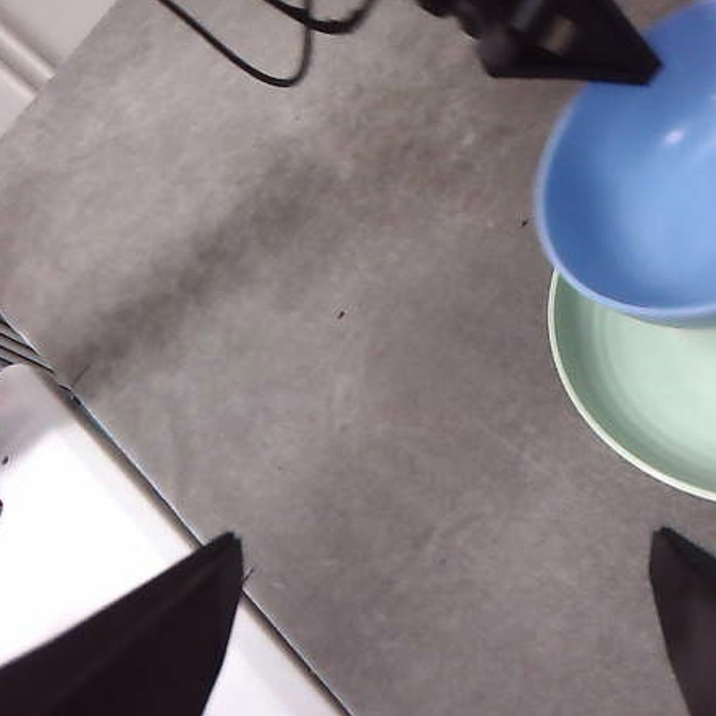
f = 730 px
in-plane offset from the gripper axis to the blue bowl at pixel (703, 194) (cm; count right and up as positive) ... 11.1, 3.2
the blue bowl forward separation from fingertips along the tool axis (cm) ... 21.9
